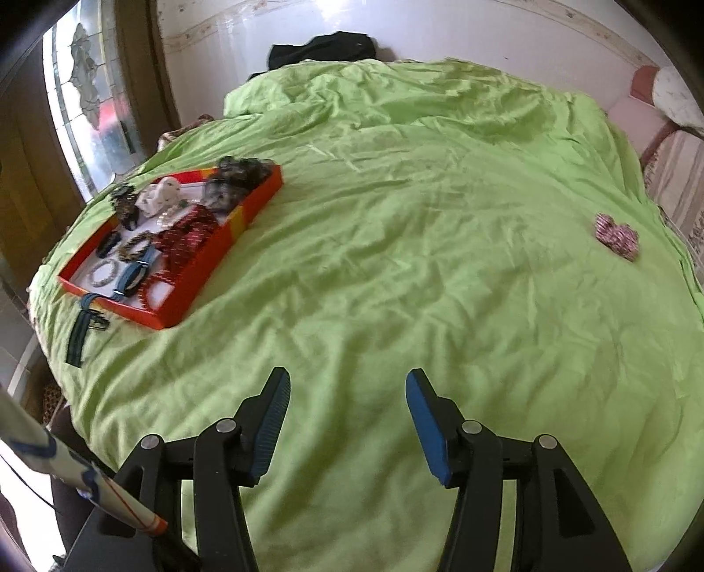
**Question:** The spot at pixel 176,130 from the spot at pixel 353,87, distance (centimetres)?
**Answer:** Best guess: 101.0 centimetres.

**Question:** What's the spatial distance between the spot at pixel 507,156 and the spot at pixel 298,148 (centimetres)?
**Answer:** It's about 40.5 centimetres.

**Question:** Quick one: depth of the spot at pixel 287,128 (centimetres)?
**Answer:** I'd say 51.5 centimetres.

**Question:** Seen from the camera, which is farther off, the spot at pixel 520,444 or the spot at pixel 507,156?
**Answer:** Looks like the spot at pixel 507,156.

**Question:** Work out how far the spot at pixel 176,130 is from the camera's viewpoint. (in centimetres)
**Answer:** Close to 91.1 centimetres.

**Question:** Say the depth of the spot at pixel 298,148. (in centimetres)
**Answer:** About 45.3 centimetres.

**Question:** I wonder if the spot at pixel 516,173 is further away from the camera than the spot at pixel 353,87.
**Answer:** no

